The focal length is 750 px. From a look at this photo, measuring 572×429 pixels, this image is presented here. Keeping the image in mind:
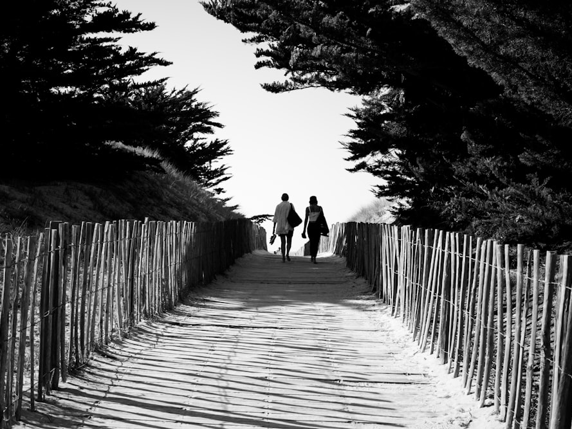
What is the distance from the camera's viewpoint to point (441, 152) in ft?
53.7

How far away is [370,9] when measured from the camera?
17397mm

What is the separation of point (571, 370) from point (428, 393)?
1.98 m

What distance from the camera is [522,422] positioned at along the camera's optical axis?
470 centimetres

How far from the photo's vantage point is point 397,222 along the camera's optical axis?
720 inches

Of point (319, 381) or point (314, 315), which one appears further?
point (314, 315)

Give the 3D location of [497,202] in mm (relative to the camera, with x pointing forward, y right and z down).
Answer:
(11395, 3238, -178)

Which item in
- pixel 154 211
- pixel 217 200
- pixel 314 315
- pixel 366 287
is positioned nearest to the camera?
pixel 314 315

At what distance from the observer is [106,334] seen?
7.19 metres

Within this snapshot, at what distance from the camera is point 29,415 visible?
4.91m

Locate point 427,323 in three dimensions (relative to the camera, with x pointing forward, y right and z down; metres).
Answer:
(7.47, 1.42, 1.09)

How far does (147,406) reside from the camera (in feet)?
17.0

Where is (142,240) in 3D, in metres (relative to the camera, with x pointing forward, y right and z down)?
(8.59, -1.65, 0.30)

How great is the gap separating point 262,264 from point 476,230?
7.82m

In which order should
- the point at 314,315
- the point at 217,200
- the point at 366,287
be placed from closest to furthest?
the point at 314,315
the point at 366,287
the point at 217,200

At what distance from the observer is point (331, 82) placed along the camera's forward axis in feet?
58.1

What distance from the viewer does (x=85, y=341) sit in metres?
6.49

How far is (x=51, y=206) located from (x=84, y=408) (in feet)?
36.7

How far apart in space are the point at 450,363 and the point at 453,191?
823cm

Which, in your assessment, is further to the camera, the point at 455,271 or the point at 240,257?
the point at 240,257

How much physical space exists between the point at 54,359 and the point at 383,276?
644 centimetres

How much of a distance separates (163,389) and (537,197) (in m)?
6.30

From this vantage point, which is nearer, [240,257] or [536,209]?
[536,209]
